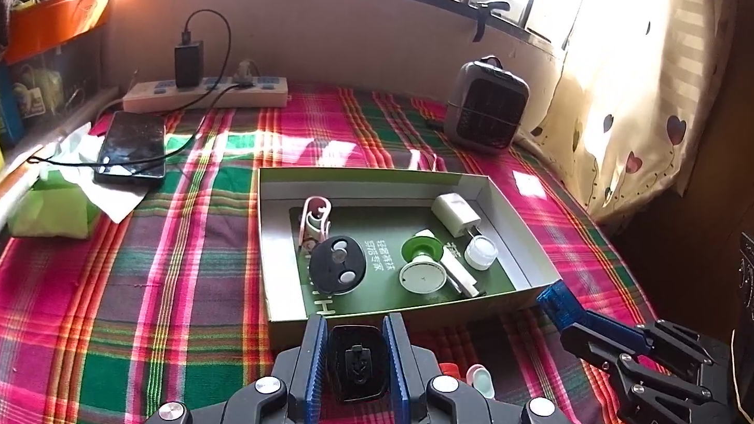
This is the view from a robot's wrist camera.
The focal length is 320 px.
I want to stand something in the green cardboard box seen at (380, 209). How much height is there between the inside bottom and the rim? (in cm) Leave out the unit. 3.4
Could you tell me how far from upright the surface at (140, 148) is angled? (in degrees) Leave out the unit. 73
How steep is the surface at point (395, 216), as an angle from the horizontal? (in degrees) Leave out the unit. 2
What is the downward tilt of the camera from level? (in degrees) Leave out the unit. 38
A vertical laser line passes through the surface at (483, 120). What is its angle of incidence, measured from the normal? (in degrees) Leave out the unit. 85
